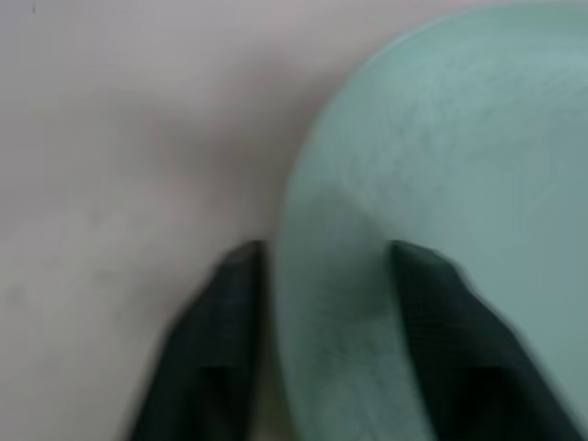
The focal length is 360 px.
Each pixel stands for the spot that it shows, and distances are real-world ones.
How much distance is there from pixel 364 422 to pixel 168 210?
0.252 ft

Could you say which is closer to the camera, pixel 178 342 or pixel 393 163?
pixel 178 342

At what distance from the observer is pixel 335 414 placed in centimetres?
9.1

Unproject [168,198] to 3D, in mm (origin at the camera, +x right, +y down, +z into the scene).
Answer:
(-36, -7, 103)

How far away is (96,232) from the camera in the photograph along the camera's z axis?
10.0 cm

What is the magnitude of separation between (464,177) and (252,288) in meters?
0.080

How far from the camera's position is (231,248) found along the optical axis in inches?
3.56

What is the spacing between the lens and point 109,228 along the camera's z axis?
10.0 cm

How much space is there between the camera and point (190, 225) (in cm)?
10.1

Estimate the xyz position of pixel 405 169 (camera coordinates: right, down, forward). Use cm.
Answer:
(3.5, -1.7, 11.4)

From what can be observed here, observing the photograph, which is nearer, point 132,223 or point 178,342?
point 178,342

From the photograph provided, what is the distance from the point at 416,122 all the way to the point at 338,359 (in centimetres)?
7.8

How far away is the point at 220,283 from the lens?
0.252ft

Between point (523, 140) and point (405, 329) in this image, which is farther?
point (523, 140)

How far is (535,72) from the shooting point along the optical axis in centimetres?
12.5

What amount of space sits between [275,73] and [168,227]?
5.6cm

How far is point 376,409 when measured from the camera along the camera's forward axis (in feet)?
0.301

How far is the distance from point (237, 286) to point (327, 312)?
0.030 m

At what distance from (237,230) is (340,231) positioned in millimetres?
29

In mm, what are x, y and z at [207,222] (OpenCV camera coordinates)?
(-24, 0, 101)

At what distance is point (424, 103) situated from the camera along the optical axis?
11.9cm
